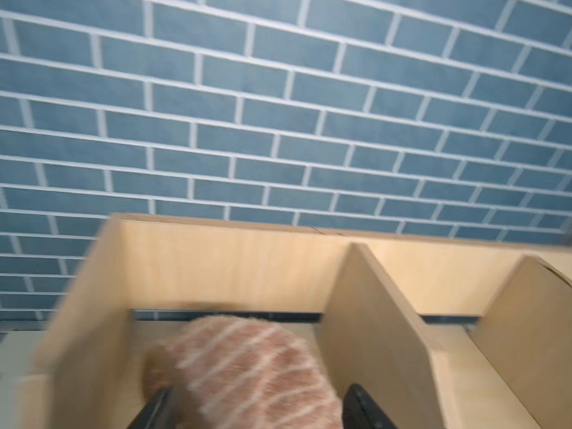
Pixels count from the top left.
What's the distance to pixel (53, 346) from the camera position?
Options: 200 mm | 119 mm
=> 119 mm
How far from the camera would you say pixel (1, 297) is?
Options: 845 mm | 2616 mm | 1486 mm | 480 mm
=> 480 mm
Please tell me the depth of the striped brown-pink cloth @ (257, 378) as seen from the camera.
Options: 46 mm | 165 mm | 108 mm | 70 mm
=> 165 mm
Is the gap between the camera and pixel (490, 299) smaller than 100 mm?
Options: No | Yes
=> No
